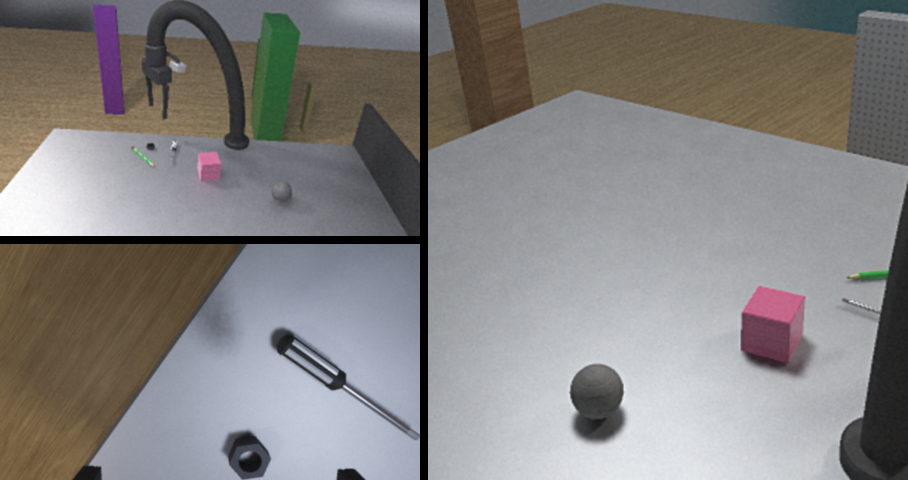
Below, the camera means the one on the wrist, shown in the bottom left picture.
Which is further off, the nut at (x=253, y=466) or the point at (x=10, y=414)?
point at (x=10, y=414)
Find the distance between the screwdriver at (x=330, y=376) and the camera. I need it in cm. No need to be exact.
24
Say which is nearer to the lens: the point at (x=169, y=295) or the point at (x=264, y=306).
point at (x=264, y=306)
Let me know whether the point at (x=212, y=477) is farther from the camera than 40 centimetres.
no
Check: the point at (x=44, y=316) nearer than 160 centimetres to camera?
yes
